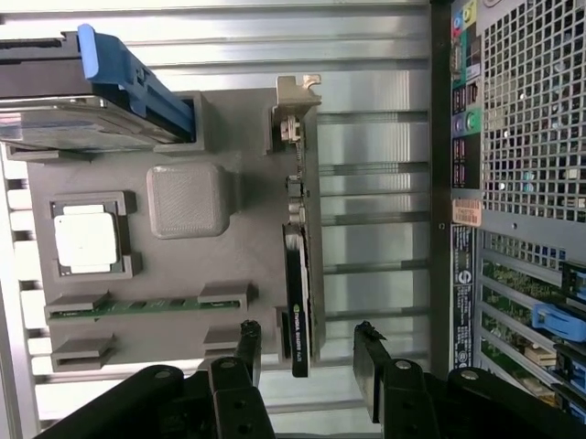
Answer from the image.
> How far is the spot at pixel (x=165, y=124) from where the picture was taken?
Somewhere near 18.8 cm.
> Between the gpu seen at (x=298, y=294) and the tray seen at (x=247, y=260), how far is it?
Around 8.5 cm.
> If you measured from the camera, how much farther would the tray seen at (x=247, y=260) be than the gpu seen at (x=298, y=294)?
7.5 cm behind.
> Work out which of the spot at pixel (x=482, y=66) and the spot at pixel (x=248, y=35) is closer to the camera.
the spot at pixel (x=482, y=66)
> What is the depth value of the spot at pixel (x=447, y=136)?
26.6 cm or so.
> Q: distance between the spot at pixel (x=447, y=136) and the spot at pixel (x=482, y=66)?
Best guess: 5.4 cm.
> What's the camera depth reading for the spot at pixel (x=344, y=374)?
It's about 30.4 cm away.
